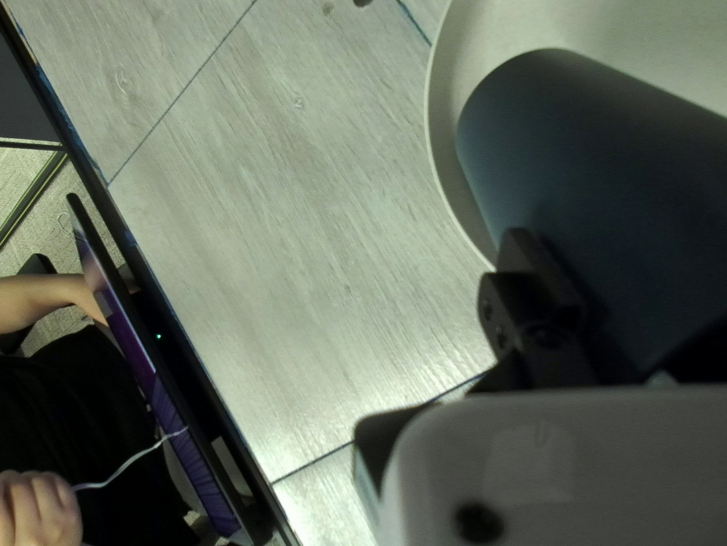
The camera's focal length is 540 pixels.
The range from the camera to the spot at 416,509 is 0.071 metres.
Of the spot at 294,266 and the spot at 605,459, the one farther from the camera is the spot at 294,266.
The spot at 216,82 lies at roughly 0.403 metres from the camera.
